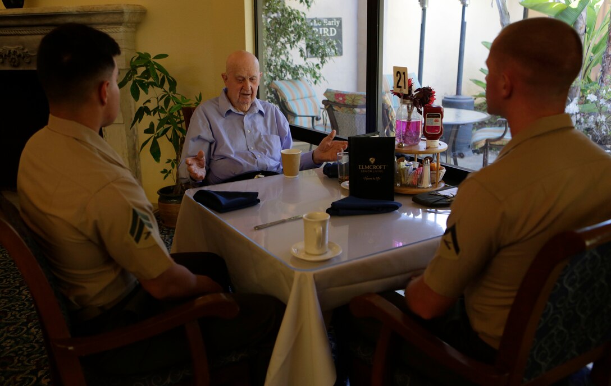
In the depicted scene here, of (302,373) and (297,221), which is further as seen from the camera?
(297,221)

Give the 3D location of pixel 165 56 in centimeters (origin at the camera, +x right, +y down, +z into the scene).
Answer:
(-99, -96, 375)

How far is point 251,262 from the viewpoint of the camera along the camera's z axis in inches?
59.5

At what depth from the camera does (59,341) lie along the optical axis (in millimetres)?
1201

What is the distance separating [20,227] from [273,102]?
116 inches

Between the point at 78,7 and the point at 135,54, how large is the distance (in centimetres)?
49

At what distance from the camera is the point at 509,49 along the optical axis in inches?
44.4

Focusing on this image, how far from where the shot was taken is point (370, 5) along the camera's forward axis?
277cm

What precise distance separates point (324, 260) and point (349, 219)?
1.13 feet

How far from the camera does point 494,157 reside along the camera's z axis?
8.62 feet

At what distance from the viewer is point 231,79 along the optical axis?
8.90 feet

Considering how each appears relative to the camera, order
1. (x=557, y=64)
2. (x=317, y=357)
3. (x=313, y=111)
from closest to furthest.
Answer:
(x=557, y=64), (x=317, y=357), (x=313, y=111)

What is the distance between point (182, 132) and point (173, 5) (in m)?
0.97

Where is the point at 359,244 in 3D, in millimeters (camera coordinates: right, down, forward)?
(149, 143, 1456)

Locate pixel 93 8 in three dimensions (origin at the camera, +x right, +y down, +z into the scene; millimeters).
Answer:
(-1517, -1325, 3791)

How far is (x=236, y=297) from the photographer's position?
1466 millimetres

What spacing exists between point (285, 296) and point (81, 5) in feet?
11.7

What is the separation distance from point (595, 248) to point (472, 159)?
1.71 m

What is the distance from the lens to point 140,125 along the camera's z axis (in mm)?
4176

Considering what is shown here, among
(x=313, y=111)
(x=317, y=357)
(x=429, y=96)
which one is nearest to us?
(x=317, y=357)

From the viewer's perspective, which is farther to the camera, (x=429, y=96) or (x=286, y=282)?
(x=429, y=96)

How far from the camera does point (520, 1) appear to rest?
2307 millimetres
